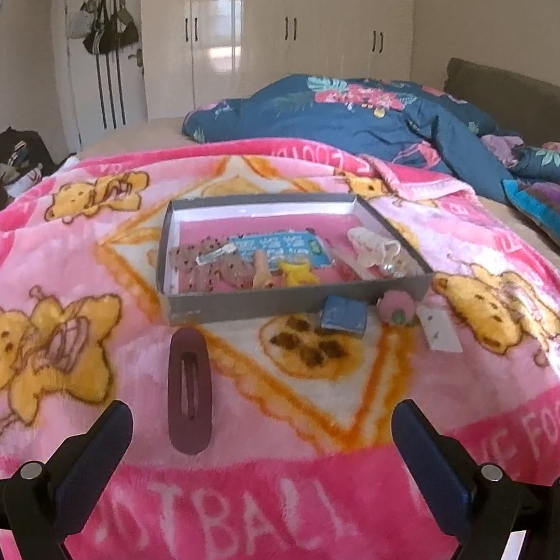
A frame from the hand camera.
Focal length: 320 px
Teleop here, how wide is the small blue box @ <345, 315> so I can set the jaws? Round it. About 4 centimeters
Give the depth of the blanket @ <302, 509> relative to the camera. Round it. About 18 centimeters
